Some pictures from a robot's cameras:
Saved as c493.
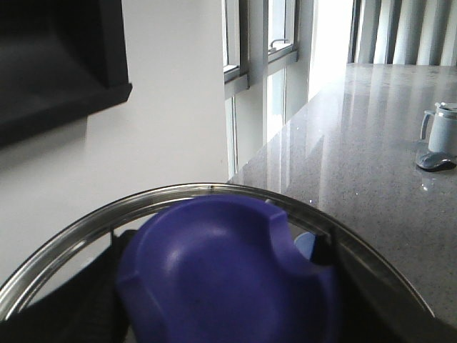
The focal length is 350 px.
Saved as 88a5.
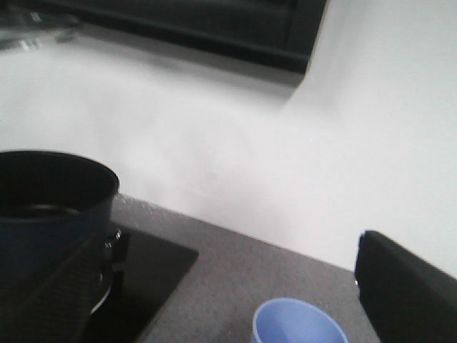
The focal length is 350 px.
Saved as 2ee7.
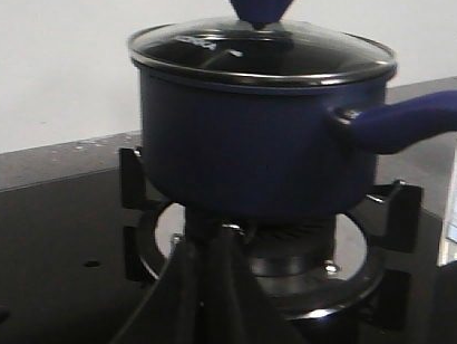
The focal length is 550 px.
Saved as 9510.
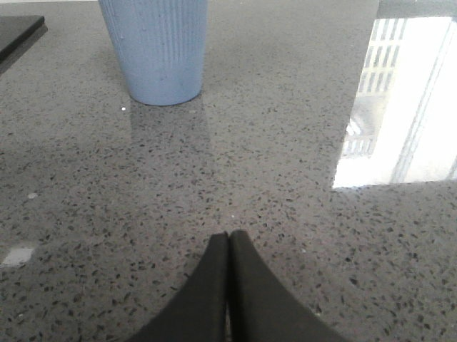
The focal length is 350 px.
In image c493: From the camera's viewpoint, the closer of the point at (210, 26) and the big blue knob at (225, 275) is the big blue knob at (225, 275).
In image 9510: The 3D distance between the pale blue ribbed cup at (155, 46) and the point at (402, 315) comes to 20.0 centimetres.
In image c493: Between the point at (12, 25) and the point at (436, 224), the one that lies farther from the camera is the point at (436, 224).
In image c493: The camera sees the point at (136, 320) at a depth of 7.9 centimetres.
